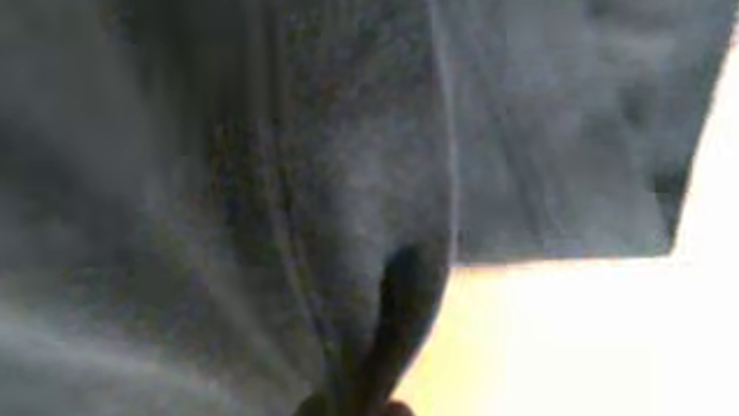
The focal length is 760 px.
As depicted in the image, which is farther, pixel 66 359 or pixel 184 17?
pixel 66 359

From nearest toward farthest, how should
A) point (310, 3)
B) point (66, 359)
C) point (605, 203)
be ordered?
point (310, 3)
point (605, 203)
point (66, 359)

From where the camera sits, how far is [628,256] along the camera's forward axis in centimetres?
17.9

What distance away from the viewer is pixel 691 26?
0.150 meters

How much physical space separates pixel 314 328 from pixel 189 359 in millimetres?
33

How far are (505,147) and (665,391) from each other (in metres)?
0.085

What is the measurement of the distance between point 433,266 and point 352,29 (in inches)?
2.27

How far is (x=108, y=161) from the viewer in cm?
16.8

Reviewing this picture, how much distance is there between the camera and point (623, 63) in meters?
0.155

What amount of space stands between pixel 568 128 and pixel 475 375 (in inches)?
2.95

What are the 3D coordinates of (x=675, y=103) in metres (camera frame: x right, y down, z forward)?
(0.064, -0.022, 0.158)

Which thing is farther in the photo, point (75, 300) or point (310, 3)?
point (75, 300)

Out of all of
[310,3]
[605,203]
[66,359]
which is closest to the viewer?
[310,3]

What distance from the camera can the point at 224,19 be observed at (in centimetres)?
15.1

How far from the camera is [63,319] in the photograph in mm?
183

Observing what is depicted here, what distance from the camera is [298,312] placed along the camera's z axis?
0.173 meters

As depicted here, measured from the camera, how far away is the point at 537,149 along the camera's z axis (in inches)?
6.45

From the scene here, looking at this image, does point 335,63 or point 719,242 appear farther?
point 719,242

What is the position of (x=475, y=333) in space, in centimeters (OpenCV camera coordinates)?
(2.7, 3.2, 19.6)

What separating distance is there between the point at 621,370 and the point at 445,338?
4.6 cm

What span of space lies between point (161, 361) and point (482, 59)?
10.4 cm

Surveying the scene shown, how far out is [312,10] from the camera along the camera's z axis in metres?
0.149

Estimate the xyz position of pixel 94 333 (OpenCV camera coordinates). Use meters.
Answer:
(-0.067, 0.030, 0.183)
